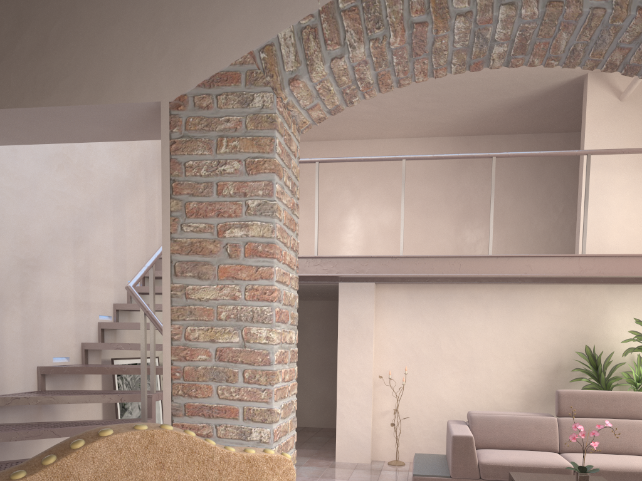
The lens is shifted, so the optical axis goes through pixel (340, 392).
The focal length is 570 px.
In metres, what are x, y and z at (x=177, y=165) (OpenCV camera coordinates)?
(-0.62, -0.86, 2.15)

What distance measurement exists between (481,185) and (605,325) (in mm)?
2955

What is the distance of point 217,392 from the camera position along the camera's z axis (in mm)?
2205

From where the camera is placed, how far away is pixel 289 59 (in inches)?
81.2

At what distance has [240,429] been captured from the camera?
2200 mm

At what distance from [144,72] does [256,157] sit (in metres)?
0.54

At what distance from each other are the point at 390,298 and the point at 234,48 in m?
4.45

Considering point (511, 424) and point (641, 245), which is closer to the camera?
point (511, 424)

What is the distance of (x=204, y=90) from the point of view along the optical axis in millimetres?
2124

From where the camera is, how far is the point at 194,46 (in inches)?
82.9

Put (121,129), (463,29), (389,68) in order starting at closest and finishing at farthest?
(463,29) < (389,68) < (121,129)

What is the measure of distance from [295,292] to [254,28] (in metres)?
0.99

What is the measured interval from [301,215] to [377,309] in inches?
105

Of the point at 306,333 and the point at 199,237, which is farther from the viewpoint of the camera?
the point at 306,333

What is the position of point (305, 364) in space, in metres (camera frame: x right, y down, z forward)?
(-0.55, -0.44, 9.09)

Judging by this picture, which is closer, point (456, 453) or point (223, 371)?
point (223, 371)

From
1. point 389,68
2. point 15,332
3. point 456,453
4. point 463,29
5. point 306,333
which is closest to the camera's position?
point 463,29

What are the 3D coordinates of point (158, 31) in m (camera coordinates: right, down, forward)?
(-0.68, -1.35, 2.12)

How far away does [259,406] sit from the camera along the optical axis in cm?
218

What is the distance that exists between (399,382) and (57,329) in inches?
140

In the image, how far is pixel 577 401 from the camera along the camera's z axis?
5328 mm

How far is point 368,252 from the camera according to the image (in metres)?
8.22

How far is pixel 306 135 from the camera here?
7.98 m
